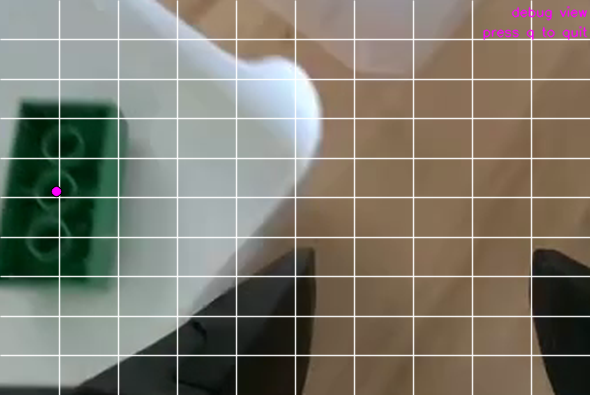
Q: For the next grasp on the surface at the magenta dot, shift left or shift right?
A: Left
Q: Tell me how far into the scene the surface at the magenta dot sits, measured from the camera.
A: 19.7 centimetres
